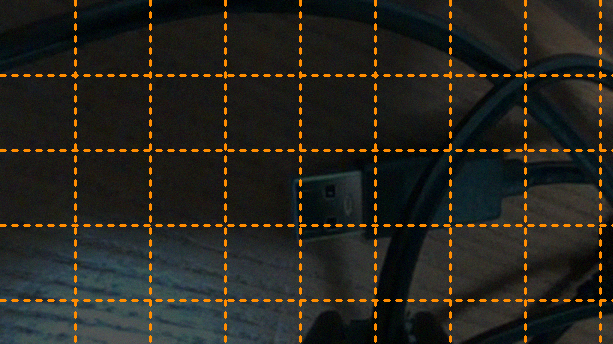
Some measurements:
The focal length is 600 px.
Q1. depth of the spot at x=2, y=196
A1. It's 9.4 centimetres away.

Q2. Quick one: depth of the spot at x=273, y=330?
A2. Approximately 11.7 centimetres.

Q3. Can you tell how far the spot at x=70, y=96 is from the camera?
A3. Roughly 9.2 centimetres.

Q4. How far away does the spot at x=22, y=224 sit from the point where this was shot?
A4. The spot at x=22, y=224 sits about 9.6 centimetres away.

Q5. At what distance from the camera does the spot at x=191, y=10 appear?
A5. I'd say 9.3 centimetres.

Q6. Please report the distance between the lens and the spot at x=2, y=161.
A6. Depth: 9.3 centimetres.

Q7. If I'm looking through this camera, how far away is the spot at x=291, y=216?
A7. I'd estimate 11.0 centimetres.

